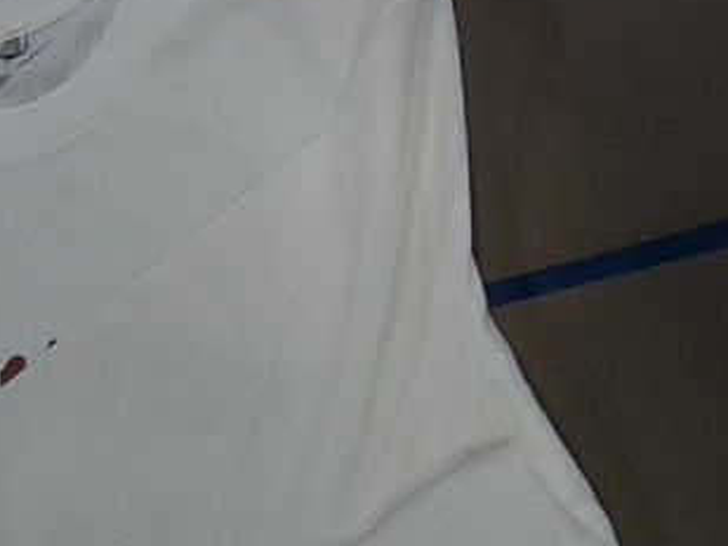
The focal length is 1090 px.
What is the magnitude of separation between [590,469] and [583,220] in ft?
0.31

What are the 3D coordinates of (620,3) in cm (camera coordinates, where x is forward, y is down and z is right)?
(40.0, -10.2, 9.7)

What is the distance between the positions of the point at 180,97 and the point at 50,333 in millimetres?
135

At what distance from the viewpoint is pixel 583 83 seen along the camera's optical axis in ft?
1.34

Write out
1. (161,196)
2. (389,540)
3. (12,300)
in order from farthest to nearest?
(12,300)
(161,196)
(389,540)

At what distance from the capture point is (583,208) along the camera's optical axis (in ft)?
1.36

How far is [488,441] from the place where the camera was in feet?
1.44

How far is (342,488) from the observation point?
1.528 ft

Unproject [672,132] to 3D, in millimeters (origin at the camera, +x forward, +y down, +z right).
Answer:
(396, -52, 114)

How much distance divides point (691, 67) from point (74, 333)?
311 mm

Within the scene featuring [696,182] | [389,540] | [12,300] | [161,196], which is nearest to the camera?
[696,182]

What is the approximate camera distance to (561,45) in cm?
41.2

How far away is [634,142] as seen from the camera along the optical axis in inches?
15.85

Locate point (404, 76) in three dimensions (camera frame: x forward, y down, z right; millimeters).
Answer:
(443, -81, 16)

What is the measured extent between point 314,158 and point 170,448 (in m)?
0.15

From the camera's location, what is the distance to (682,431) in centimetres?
40.5

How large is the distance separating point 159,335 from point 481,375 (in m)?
0.16

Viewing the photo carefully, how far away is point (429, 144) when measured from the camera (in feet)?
1.44

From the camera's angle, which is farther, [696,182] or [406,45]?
[406,45]

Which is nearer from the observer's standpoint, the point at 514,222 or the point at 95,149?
the point at 514,222

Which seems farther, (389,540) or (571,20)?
(389,540)

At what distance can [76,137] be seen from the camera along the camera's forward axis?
0.52 metres

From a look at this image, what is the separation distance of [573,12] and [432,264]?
0.12 meters
